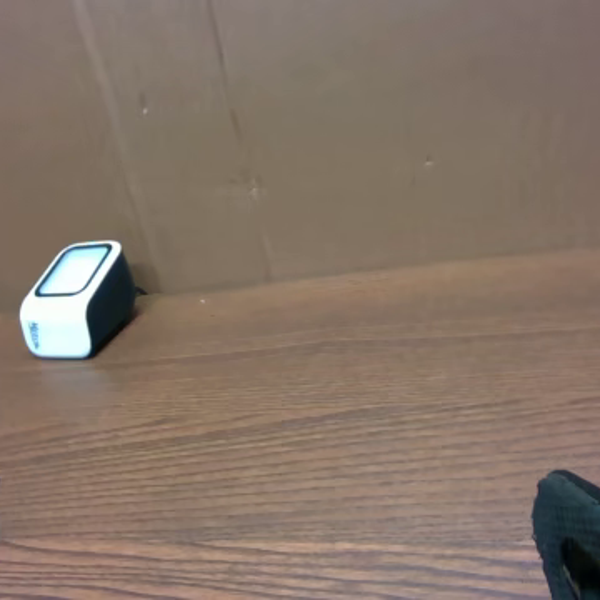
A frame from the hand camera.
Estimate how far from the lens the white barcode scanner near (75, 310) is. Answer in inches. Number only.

21.7

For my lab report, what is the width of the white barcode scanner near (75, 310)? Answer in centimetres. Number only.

14.1

